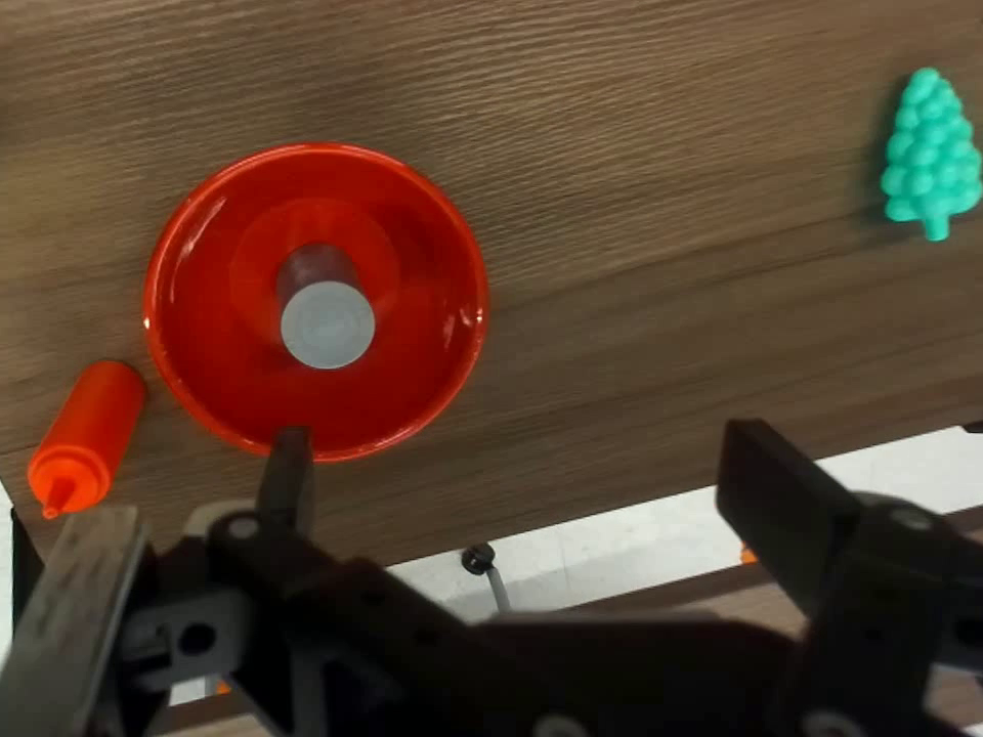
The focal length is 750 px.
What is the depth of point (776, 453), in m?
0.14
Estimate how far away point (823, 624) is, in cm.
8.7
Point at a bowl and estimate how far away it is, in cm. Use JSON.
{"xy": [305, 198], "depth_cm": 37.7}
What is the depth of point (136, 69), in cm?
34.4
